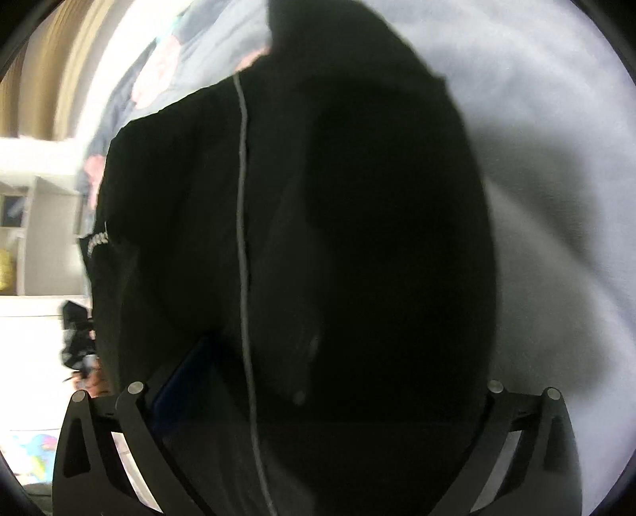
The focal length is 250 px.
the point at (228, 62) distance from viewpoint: 0.159 m
